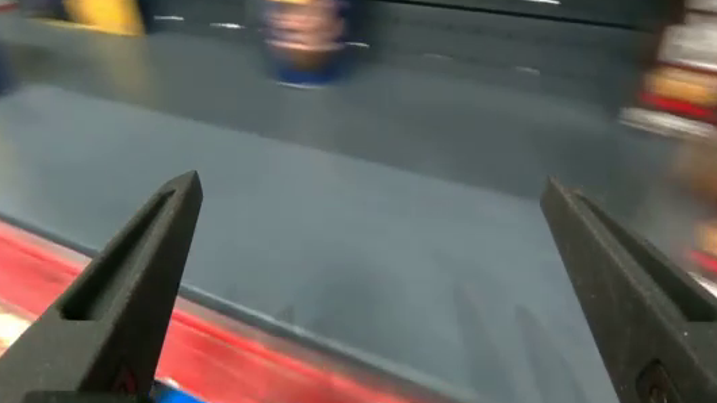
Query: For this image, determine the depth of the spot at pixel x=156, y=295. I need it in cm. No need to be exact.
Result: 9 centimetres
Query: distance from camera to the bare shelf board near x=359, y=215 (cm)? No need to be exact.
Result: 26 centimetres
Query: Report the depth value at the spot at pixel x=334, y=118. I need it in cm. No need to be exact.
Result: 34 centimetres
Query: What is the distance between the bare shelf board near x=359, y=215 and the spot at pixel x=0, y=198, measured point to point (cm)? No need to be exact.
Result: 22 centimetres
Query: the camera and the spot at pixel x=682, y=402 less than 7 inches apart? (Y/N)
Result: Y
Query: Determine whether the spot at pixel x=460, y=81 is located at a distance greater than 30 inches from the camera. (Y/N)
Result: N
